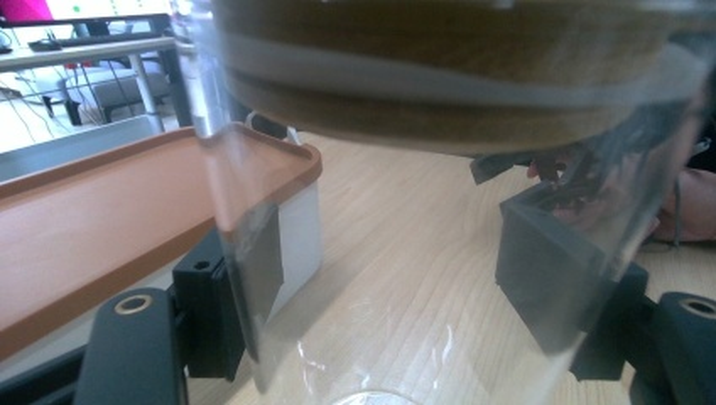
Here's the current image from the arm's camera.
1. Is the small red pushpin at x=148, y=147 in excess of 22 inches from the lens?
not in this picture
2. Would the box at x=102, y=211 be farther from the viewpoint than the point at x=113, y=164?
no
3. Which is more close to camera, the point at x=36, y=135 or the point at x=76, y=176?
point at x=76, y=176
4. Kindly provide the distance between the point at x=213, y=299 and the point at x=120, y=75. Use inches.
114.7
